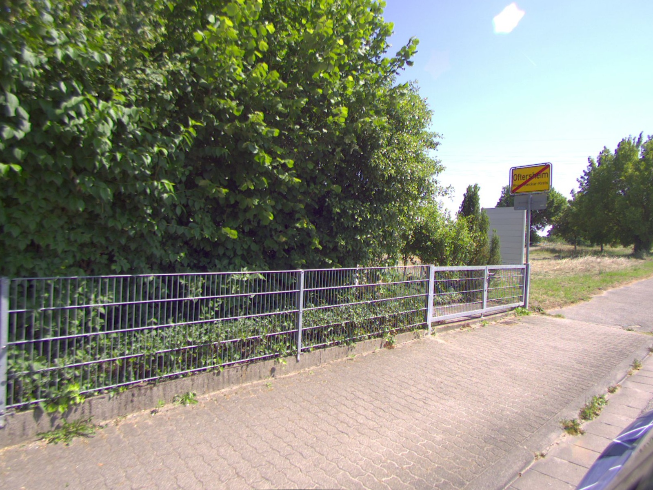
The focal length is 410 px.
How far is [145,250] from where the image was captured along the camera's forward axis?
3245 millimetres

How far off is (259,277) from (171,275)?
1230mm

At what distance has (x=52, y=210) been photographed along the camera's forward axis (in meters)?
2.69

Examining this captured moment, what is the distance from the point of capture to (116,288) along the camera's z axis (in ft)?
11.4

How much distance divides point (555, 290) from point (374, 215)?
8126 mm

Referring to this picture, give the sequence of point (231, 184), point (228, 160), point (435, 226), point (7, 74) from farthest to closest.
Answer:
1. point (435, 226)
2. point (231, 184)
3. point (228, 160)
4. point (7, 74)

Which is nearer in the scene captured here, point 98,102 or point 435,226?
point 98,102

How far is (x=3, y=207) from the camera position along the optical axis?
8.55ft

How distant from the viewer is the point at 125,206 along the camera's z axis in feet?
10.2

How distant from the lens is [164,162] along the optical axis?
10.5ft

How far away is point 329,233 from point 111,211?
2.79m

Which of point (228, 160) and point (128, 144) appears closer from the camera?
point (128, 144)

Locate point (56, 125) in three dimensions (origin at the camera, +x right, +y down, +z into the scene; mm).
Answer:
(-1704, -725, 2447)

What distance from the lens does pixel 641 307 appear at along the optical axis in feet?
31.4

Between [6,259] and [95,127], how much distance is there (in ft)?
3.74

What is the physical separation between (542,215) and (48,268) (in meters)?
86.5

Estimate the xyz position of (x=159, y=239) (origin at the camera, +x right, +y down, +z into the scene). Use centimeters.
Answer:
(-143, -5, 338)

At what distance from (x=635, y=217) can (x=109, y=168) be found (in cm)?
5313

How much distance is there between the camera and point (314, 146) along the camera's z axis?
503 centimetres

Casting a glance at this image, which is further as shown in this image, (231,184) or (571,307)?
(571,307)

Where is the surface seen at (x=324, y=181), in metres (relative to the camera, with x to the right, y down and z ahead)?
(-0.03, -0.75, 4.98)

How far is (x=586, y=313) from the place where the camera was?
8.43 metres

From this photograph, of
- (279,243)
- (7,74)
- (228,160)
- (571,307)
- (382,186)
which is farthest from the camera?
(571,307)
